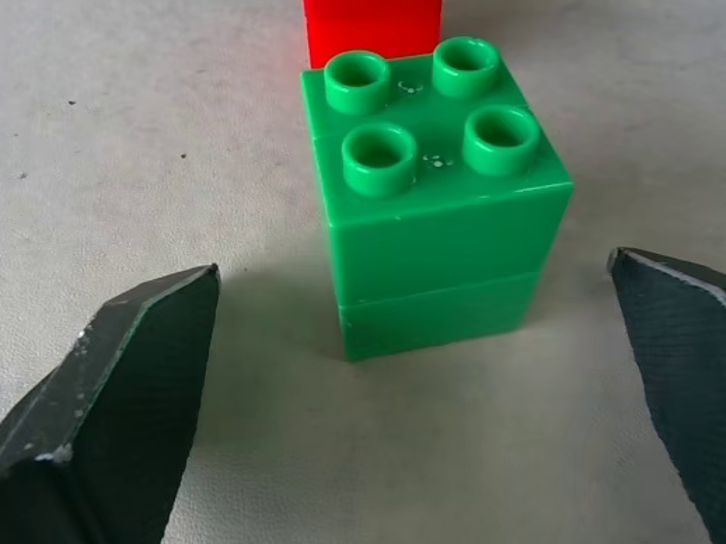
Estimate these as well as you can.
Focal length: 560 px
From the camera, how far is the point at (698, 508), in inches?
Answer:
Approx. 2.9 inches.
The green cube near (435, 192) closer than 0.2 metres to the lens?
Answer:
Yep.
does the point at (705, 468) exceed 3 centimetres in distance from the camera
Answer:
Yep.
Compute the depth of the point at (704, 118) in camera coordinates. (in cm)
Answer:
Approx. 12.3 centimetres.
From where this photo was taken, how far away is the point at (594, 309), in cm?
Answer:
Approx. 9.7 centimetres.
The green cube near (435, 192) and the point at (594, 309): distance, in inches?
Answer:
Approx. 1.8 inches.
